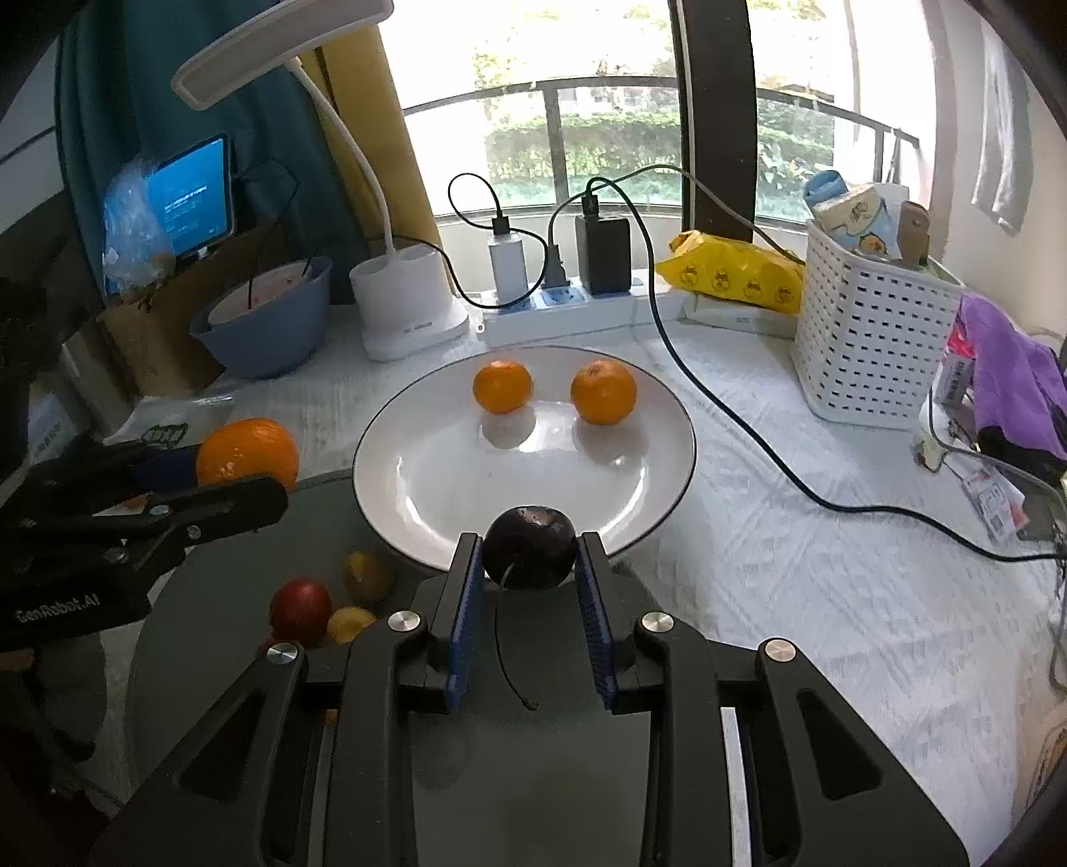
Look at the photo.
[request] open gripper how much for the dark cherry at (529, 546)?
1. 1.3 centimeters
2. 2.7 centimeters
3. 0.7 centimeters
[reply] 2
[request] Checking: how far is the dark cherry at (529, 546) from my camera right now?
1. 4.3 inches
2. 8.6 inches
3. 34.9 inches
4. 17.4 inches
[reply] 1
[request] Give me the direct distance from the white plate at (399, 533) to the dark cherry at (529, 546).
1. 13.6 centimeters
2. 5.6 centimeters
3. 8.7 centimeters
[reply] 3
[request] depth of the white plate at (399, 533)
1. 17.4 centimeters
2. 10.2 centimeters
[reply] 1
